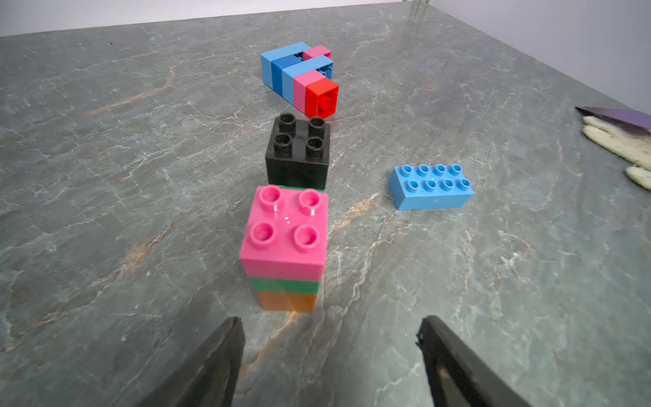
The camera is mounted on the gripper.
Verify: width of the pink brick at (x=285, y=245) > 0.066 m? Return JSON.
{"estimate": false}
